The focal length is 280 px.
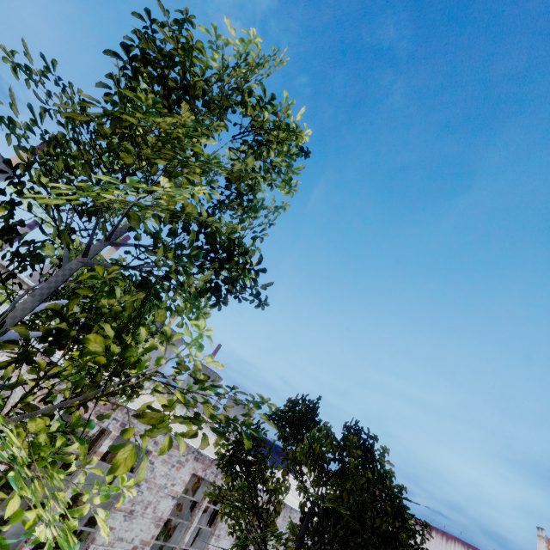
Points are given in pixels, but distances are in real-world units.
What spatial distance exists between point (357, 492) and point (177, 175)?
9.02 m

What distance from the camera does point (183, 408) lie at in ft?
125

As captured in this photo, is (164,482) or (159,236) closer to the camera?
(159,236)

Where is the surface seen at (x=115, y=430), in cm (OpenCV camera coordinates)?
(-491, 478, 848)

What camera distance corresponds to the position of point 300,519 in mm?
17656

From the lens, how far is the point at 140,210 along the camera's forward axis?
12.1ft

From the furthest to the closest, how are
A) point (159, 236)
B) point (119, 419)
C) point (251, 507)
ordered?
point (119, 419), point (251, 507), point (159, 236)

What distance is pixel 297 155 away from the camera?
6184 millimetres

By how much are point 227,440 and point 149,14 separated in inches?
388

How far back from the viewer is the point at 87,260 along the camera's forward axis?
400cm

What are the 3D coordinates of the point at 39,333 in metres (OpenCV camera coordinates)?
(-3.36, 0.84, 3.93)

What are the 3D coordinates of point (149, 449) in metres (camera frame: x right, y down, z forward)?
(-4.32, 6.01, 9.49)

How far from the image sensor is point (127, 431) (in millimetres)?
2451

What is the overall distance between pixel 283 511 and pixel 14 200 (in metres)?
21.6

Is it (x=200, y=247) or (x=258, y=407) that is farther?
(x=200, y=247)

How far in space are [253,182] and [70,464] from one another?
21.7 m

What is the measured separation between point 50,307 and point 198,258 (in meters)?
1.61

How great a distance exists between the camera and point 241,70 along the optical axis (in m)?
4.75

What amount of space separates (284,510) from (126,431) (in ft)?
68.4

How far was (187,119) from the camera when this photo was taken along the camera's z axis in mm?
2625

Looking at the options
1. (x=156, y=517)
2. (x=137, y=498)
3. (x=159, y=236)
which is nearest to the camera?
(x=159, y=236)

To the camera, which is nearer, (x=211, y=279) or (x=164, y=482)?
(x=211, y=279)

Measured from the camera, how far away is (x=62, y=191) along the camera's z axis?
271 cm
